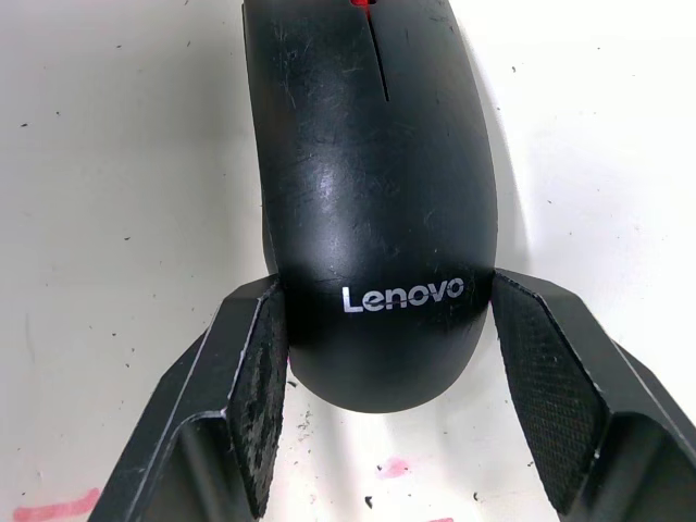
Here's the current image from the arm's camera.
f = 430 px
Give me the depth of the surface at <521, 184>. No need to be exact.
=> 13 centimetres.
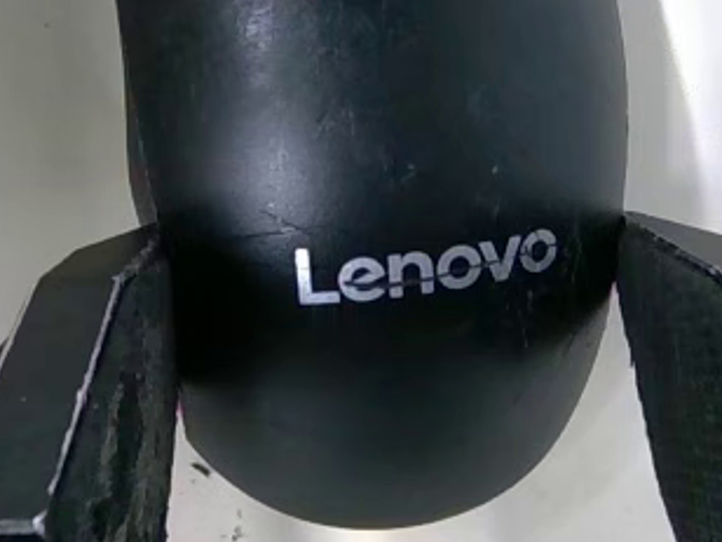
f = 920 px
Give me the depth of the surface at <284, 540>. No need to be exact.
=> 12 centimetres.
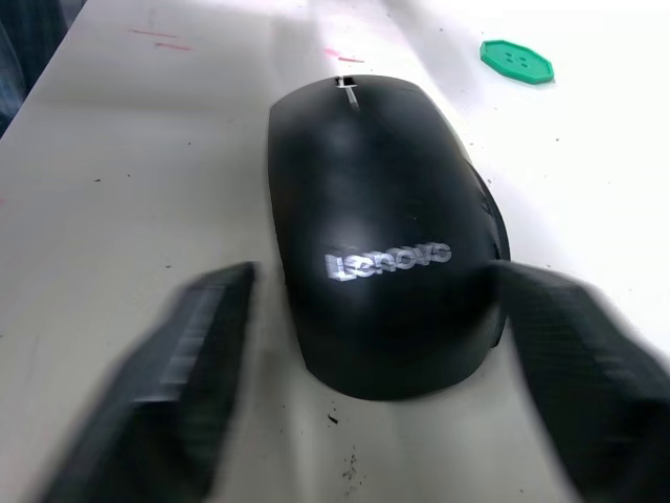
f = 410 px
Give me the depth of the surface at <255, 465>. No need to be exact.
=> 9 centimetres.
